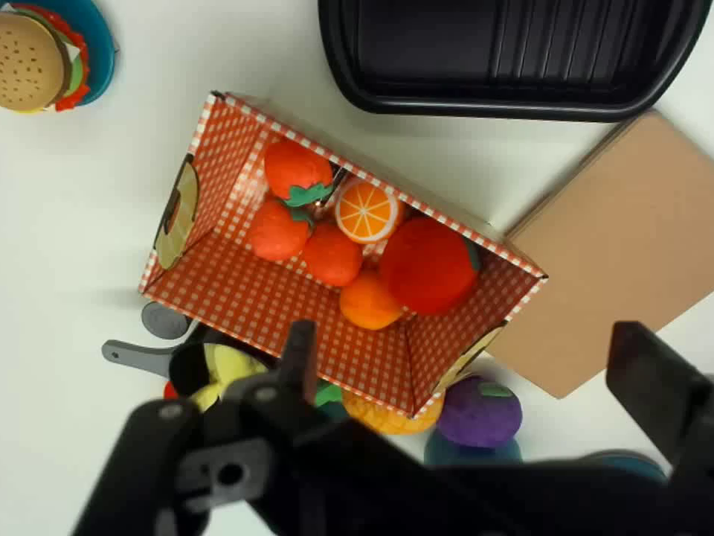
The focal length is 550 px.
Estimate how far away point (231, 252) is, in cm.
50.0
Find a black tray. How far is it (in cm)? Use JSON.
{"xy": [428, 44], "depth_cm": 41.0}
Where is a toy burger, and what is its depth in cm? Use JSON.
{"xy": [18, 62], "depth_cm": 38.0}
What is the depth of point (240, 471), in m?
0.12
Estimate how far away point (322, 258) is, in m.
0.46
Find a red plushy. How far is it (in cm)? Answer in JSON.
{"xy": [429, 266], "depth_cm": 42.4}
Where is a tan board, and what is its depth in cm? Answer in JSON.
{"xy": [635, 254], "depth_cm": 47.4}
